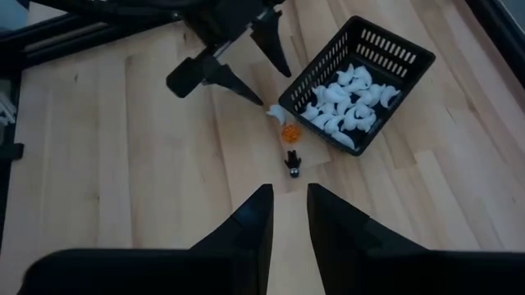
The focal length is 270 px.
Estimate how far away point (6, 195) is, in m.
0.389
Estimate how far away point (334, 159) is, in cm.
33.5
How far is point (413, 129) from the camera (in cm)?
33.2
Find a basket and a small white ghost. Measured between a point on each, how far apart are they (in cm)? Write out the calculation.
Basket: pixel (363, 45), depth ≈ 35.5 cm
Small white ghost: pixel (390, 93), depth ≈ 33.7 cm
Gap across the image ≈ 7.3 cm
Depth gap = 35.5 − 33.7 = 1.8 cm
Distance = √(gap across the image² + depth gap²) = √(7.3² + 1.8²) = 7.5 cm
